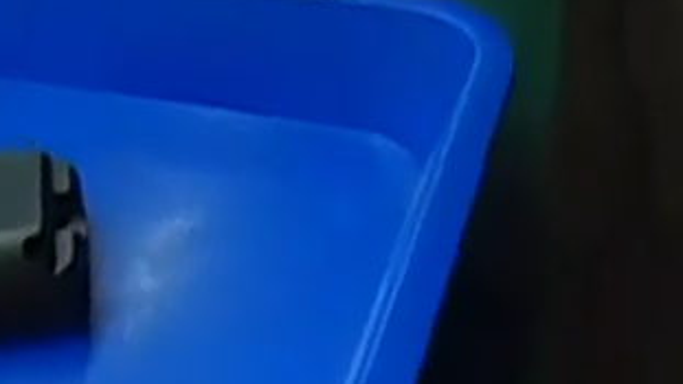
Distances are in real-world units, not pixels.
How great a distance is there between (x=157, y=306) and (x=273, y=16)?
117 mm

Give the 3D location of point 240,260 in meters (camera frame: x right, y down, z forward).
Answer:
(-0.031, 0.021, 0.478)

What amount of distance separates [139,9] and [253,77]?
0.05 metres

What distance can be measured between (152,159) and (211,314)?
8.7 cm

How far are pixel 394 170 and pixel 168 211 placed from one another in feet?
0.24

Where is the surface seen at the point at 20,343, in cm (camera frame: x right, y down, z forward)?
(-8.9, 4.2, 42.9)

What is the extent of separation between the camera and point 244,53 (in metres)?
0.53

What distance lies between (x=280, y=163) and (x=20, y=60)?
0.10m

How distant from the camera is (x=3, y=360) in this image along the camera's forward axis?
426 millimetres

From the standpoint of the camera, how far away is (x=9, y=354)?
42.7cm

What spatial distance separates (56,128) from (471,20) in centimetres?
15.1

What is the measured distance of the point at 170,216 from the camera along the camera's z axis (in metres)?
0.50

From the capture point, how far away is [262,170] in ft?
1.68

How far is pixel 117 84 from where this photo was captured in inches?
21.17

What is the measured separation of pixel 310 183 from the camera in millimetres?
507

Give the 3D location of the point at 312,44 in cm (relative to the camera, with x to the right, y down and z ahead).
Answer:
(-1.0, -5.0, 52.4)

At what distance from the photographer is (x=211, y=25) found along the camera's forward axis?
0.53 m

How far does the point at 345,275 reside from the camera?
0.46 m

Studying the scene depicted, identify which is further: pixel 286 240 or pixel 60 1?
pixel 60 1

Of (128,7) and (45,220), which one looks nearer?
(45,220)
